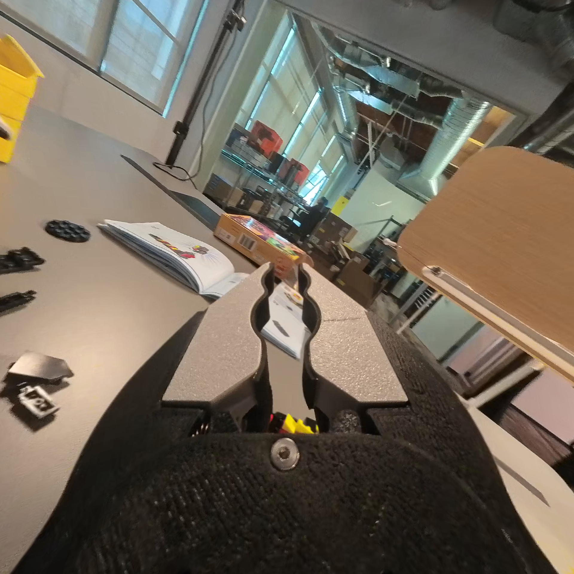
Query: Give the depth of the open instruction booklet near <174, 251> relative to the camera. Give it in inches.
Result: About 10.7 in.
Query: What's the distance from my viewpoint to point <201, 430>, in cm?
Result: About 6.1 cm.
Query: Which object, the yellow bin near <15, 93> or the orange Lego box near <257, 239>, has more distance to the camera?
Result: The orange Lego box.
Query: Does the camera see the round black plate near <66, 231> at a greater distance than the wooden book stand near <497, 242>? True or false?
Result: False.
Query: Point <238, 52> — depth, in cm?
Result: About 266.8 cm.
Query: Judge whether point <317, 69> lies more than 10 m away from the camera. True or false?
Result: False.
